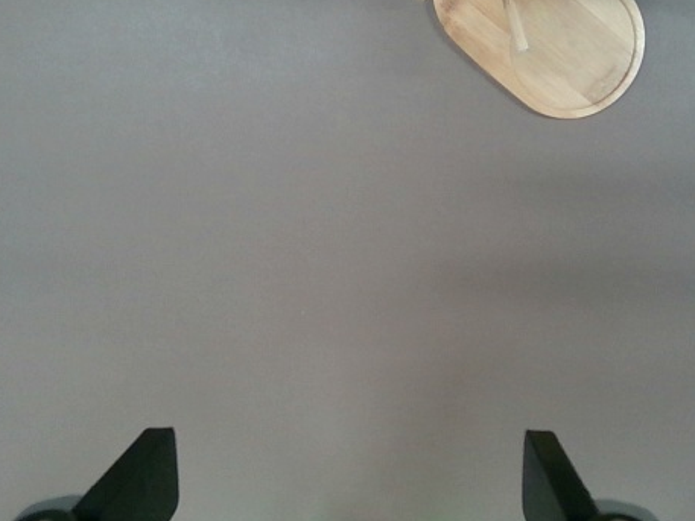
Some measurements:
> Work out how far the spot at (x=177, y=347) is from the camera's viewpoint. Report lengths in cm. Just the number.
67.8
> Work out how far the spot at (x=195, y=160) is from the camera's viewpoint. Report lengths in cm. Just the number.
61.7
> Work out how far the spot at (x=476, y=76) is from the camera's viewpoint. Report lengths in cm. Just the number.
56.8
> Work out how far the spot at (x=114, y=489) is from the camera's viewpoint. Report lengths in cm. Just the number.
12.4
